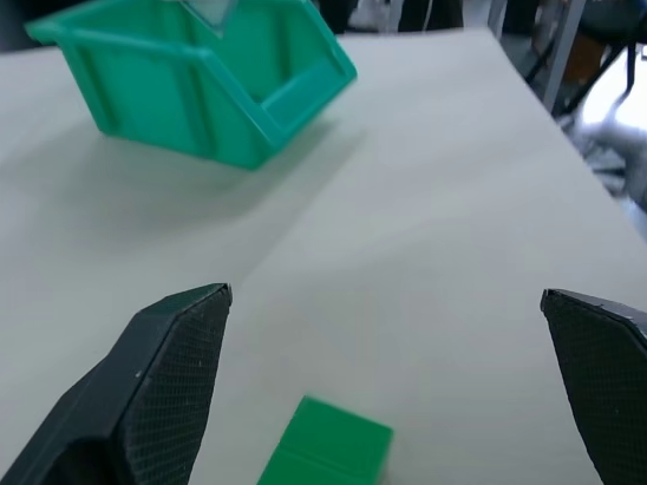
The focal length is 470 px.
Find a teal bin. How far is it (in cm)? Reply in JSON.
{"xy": [196, 79], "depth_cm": 28.4}
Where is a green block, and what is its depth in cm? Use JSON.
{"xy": [320, 473], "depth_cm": 12.9}
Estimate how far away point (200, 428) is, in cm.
8.1
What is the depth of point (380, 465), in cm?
13.1
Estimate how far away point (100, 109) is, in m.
0.332
